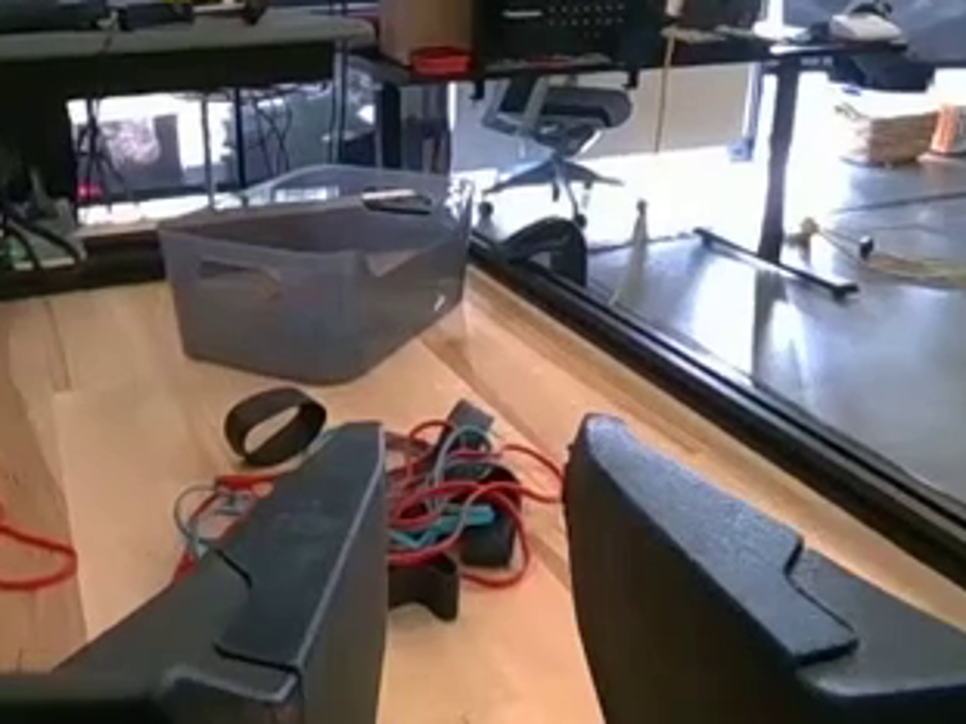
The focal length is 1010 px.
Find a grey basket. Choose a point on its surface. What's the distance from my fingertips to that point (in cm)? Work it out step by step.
Where the fingertips would meet: pixel (490, 466), depth ≈ 10.9 cm
Grey basket: pixel (315, 278), depth ≈ 54.8 cm
Forward = object depth − fingertip depth = 54.8 − 10.9 = 43.9 cm
Right of the fingertips ≈ -5.3 cm
Down from the fingertips ≈ -2.7 cm
Distance = √(forward² + right² + down²) = √(43.9² + (-5.3)² + (-2.7)²) = 44.3 cm
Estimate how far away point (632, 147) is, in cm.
385.4
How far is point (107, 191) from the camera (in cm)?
347.3
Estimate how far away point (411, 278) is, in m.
0.616
